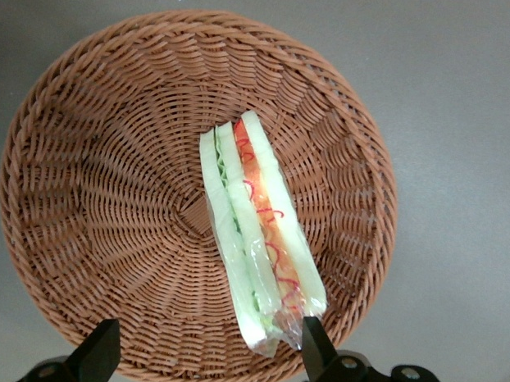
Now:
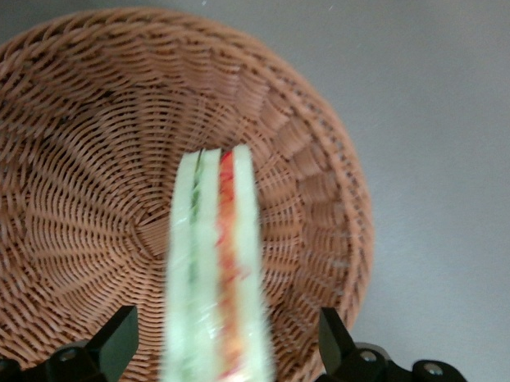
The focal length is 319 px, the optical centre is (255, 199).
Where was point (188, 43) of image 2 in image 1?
[176, 36]
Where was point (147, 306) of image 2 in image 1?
[208, 282]
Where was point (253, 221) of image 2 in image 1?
[277, 170]
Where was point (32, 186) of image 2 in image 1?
[85, 203]
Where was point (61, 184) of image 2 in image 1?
[108, 195]
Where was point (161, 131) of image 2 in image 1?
[175, 123]
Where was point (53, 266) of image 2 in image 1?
[121, 267]
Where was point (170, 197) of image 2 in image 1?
[199, 176]
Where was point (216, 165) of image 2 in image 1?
[231, 135]
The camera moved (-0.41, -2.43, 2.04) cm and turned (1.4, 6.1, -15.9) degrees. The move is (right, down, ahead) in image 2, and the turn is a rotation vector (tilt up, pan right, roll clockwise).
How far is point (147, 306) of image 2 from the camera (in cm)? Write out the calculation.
Match in image 1: (208, 282)
Lens distortion: small
Corrected for the turn = (208, 282) rotated by (-1.4, -6.1, 15.9) degrees = (150, 271)
Disparity in y = 271 − 306 = -35 px
Pixels from centre = 271 − 199 = 72 px
Depth = (focal length × move down − pixels from centre × move ahead) ÷ disparity = (319 × (-2.43) − 72 × 2.04) ÷ (-35) = (-775.17 − 146.88) ÷ (-35) = -922.05 ÷ (-35) = 26.3 cm
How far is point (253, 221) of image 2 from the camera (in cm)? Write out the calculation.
Match in image 1: (277, 170)
Lens distortion: small
Corrected for the turn = (277, 170) rotated by (-1.4, -6.1, 15.9) degrees = (249, 180)
Disparity in y = 180 − 221 = -41 px
Pixels from centre = 180 − 199 = -19 px
Depth = (focal length × move down − pixels from centre × move ahead) ÷ disparity = (319 × (-2.43) − (-19) × 2.04) ÷ (-41) = (-775.17 − (-38.76)) ÷ (-41) = -736.41 ÷ (-41) = 18.0 cm
